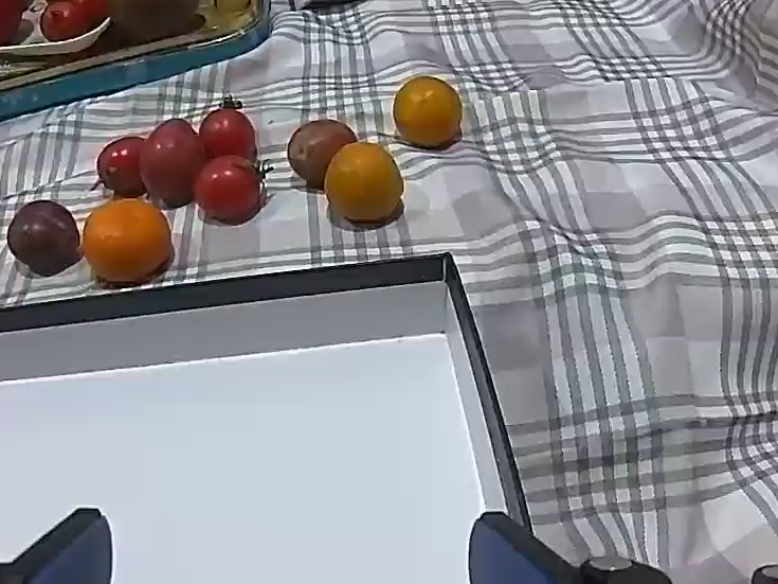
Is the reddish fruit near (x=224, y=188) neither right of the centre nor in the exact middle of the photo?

yes

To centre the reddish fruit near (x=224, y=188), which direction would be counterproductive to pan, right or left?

right

